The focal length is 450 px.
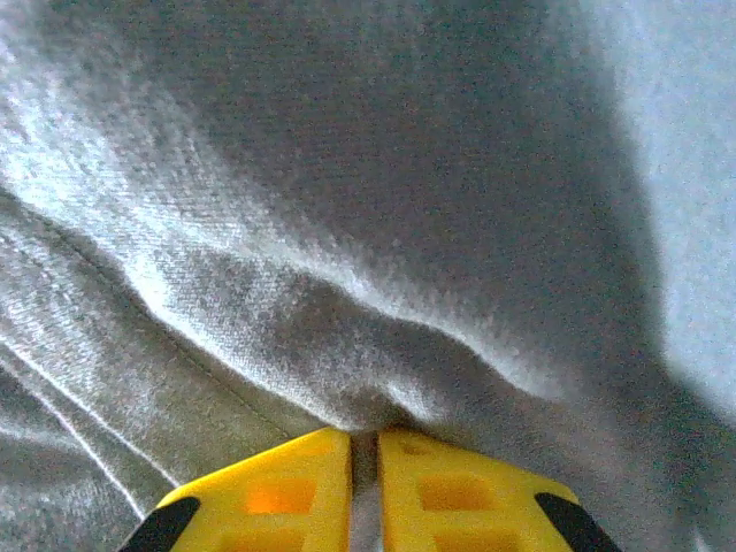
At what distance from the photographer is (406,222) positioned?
0.069 meters

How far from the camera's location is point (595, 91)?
0.065 m

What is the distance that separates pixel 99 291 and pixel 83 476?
0.049m

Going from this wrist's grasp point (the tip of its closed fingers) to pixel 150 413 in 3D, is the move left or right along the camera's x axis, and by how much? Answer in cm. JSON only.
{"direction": "left", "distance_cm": 3.9}

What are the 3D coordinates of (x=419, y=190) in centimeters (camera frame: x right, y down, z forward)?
(0.9, -1.3, 6.8)

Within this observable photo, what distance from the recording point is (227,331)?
0.077 metres

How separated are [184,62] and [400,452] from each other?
0.224ft

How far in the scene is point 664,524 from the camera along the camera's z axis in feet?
0.314

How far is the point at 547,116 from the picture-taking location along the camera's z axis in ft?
0.221

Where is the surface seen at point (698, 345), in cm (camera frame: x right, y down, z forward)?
(5.7, 1.2, 7.6)

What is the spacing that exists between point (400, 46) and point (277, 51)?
1.7 cm

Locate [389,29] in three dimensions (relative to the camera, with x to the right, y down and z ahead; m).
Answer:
(0.004, -0.033, 0.060)

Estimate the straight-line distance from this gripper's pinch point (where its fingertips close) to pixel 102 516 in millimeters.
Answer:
62

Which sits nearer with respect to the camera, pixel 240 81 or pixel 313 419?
pixel 240 81

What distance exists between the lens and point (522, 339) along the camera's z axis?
0.243 feet

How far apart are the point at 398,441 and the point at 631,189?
0.056 m

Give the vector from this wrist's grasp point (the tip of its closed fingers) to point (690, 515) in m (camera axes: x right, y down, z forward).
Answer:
(0.069, 0.015, 0.002)

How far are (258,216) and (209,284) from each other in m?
0.016

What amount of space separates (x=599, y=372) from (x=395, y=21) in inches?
2.57

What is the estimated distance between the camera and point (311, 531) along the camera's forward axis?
0.184 ft

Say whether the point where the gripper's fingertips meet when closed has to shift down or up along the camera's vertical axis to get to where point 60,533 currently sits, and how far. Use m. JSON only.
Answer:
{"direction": "down", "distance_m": 0.022}

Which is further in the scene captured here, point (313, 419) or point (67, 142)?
point (313, 419)

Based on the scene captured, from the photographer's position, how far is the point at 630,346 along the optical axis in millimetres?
78

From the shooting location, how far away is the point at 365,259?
0.069 metres
